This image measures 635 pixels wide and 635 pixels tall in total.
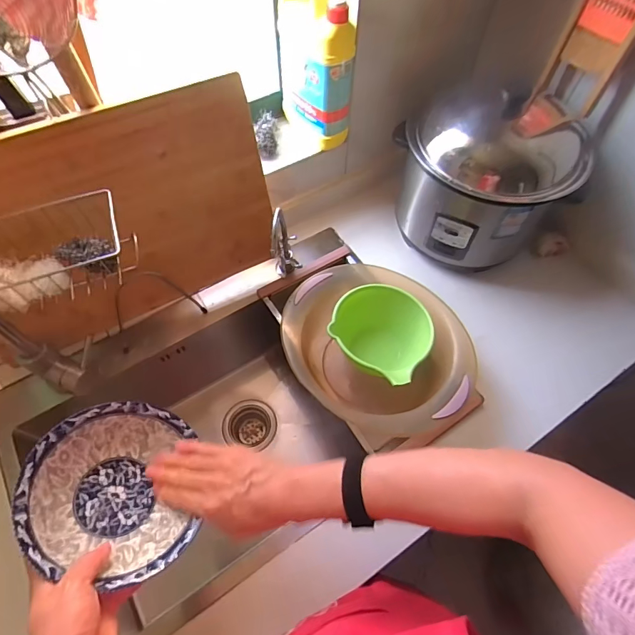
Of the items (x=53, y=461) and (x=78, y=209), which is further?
(x=78, y=209)

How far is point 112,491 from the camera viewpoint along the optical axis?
45.2cm

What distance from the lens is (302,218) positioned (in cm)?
84.5

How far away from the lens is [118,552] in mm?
417

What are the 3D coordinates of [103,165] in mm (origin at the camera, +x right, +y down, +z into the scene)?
(-273, -194, 513)

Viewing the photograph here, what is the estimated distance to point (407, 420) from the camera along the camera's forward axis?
0.585 meters

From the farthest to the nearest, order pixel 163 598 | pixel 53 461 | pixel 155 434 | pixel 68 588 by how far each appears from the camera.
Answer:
pixel 163 598
pixel 155 434
pixel 53 461
pixel 68 588

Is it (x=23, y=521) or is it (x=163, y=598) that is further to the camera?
(x=163, y=598)

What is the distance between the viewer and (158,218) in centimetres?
58.7

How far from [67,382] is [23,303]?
0.635 ft

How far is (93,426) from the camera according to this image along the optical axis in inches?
17.66

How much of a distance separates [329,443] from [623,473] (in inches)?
30.85

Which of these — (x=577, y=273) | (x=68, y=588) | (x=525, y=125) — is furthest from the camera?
(x=577, y=273)

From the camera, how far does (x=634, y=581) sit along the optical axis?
213 mm

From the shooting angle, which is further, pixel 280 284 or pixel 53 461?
pixel 280 284

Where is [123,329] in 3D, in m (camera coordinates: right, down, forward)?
(-0.325, 0.021, 0.674)

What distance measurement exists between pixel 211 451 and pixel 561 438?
1.113 metres

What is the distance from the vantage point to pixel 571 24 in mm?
601

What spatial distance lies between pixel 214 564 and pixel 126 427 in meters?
0.782

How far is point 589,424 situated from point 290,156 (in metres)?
1.014

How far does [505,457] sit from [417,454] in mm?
72

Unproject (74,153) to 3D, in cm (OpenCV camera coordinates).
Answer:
(-29.4, -19.9, 48.8)

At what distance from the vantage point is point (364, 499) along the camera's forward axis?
0.376 m
